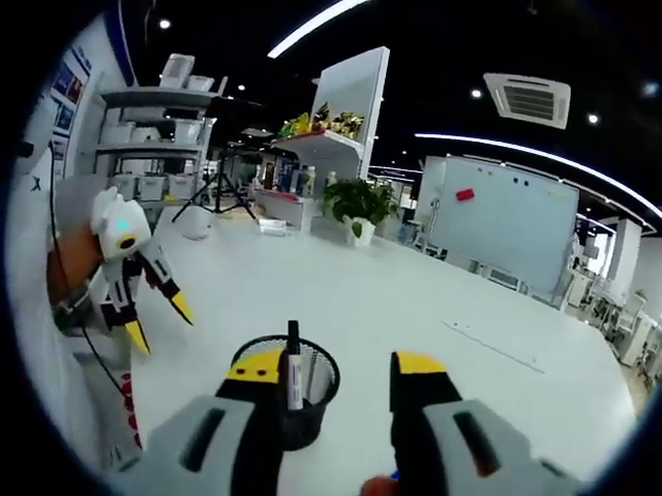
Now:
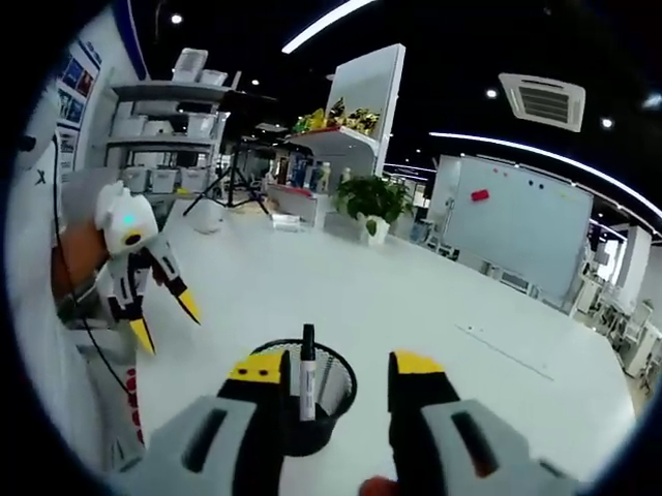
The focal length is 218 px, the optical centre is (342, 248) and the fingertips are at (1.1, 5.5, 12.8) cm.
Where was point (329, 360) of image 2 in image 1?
[313, 354]
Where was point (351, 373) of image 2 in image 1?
[334, 366]
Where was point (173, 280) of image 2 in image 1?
[165, 283]
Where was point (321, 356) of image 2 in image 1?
[306, 351]
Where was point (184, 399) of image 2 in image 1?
[180, 399]
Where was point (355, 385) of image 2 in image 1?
[338, 377]
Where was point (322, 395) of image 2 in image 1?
[309, 389]
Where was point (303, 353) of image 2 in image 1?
[289, 349]
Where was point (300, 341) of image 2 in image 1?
[285, 337]
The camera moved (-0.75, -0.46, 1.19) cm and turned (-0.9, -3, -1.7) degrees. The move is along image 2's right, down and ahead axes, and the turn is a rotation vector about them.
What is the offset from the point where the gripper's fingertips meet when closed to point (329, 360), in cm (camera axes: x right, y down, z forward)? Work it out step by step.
Match in image 1: (313, 354)
Lens distortion: too large to triangulate
Depth by eye: about 17.4 cm
Right of the camera: about -1.1 cm
Down from the camera: about 9.9 cm
From the fingertips = (right, down, depth) - fingertips = (-1.1, 9.9, 17.4) - (1.1, 5.5, 12.8) = (-2.2, 4.4, 4.6) cm
Between the fingers? no
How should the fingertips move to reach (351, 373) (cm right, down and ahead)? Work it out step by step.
Match in image 1: (334, 366)
Lens distortion: too large to triangulate
Depth by eye: about 15.3 cm
Right of the camera: about 0.7 cm
Down from the camera: about 10.0 cm
From the fingertips = (right, down, depth) - fingertips = (0.7, 10.0, 15.3) - (1.1, 5.5, 12.8) = (-0.4, 4.5, 2.5) cm
Between the fingers? no
